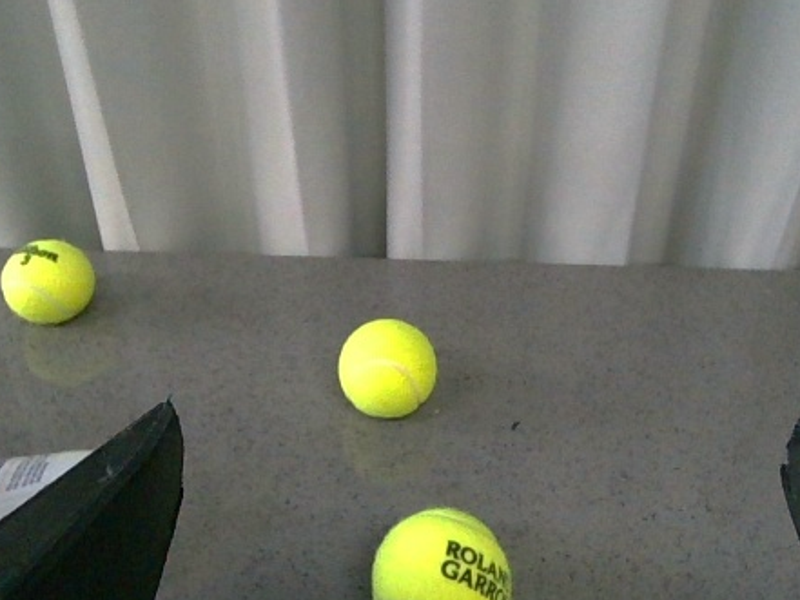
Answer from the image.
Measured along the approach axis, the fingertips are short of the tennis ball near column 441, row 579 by 13.5 cm.
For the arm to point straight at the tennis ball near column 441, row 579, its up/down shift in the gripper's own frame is 21.6 cm down.
